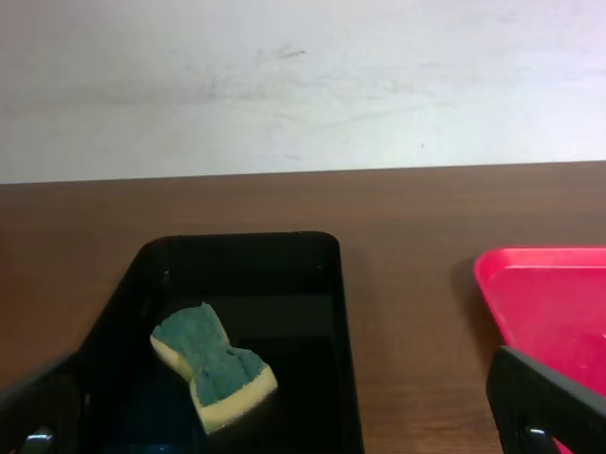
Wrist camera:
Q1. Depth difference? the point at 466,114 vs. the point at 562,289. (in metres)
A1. 0.210 meters

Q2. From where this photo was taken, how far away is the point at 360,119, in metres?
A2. 0.582 meters

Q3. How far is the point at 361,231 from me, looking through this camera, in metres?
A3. 0.467 meters

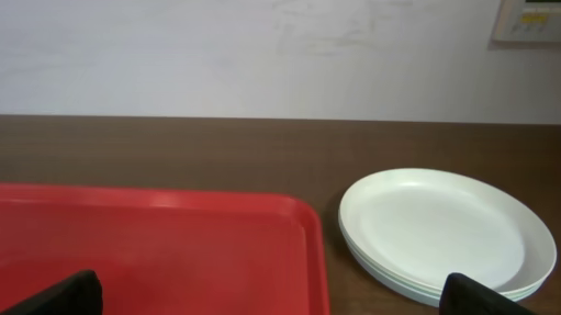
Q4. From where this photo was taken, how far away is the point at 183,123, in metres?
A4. 0.598 meters

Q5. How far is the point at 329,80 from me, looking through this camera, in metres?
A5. 0.599 meters

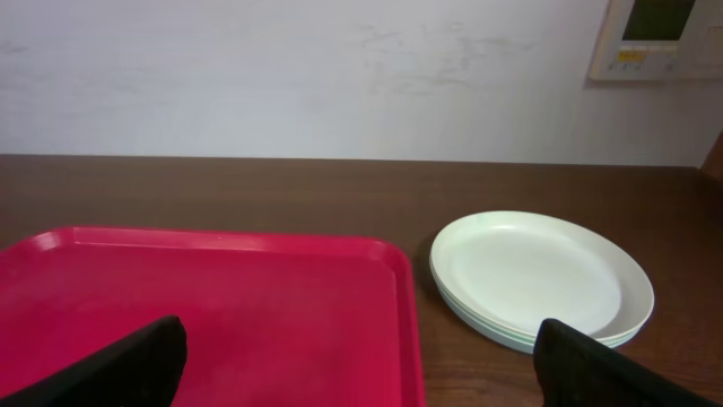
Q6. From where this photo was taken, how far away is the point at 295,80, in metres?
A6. 0.568 meters

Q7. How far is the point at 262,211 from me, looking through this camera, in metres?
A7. 0.473 meters

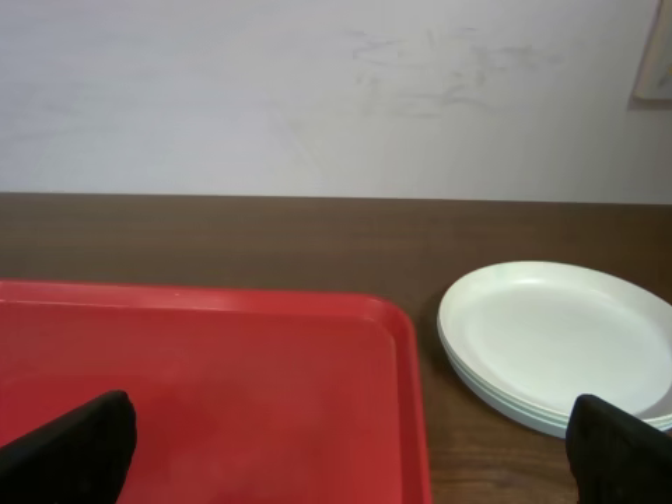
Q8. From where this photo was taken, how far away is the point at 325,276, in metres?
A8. 0.452 meters

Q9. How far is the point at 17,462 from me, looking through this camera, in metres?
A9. 0.065 meters

